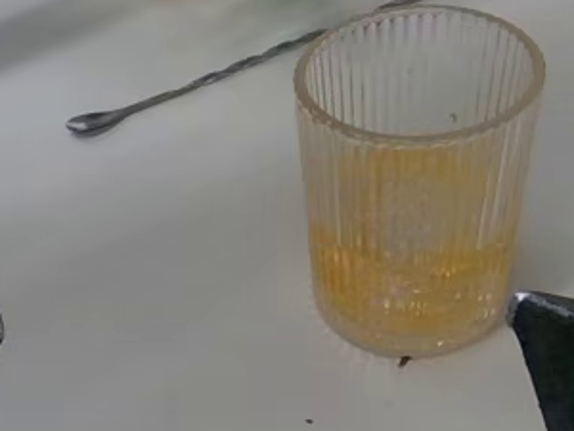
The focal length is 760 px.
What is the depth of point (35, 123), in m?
0.383
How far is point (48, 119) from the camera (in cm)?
38.4
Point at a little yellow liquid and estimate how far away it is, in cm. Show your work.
Position in the image: (412, 274)
Endpoints: (312, 259), (511, 247)
Size in pixels = sqrt((511 - 312)**2 + (259 - 247)**2) = 199 px
True size ~ 6.3 cm
Distance = focal length * true size / size in pixels = 760 * 6.3 / 199 = 24.1 cm
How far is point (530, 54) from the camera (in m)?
0.203
